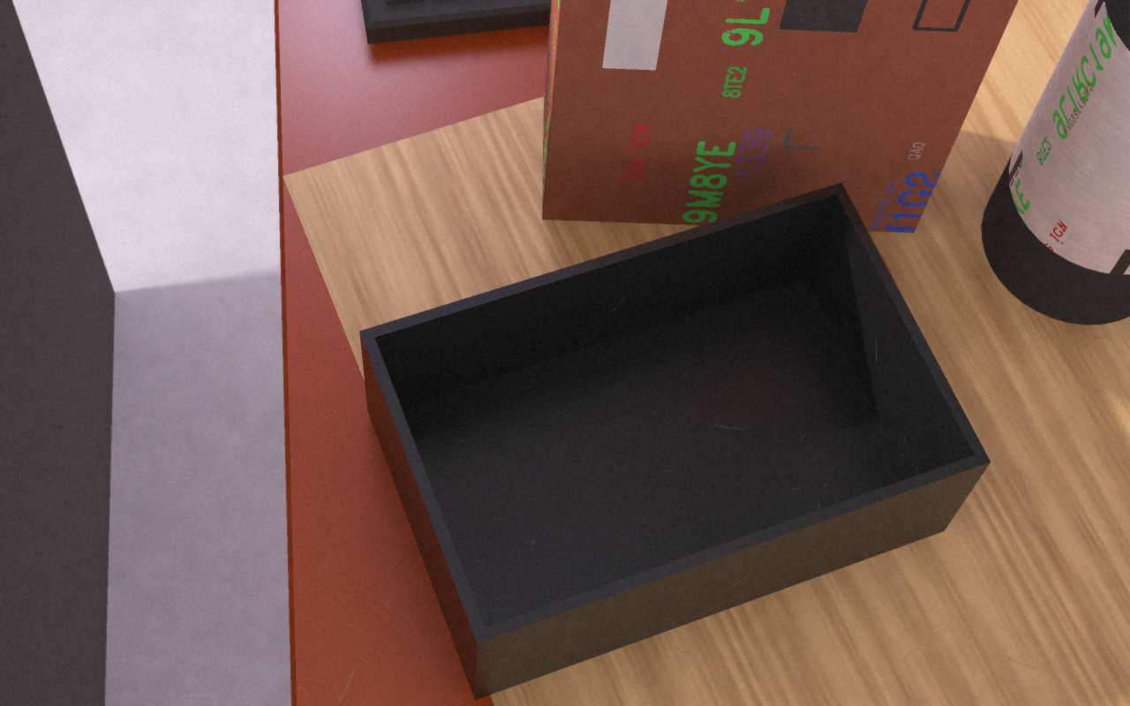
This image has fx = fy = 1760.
* **d(the bin located at (664, 434), the surface at (359, 678)):** 0.14 m
* **further back: the bin located at (664, 434) or the surface at (117, 141):** the surface at (117, 141)
* **the surface at (117, 141) / the surface at (45, 14) distance:** 0.18 m
* **the surface at (870, 91) distance to camera:** 0.62 m
* **the surface at (45, 14) distance from viewpoint:** 1.82 m
* **measured depth of the surface at (722, 486):** 0.65 m
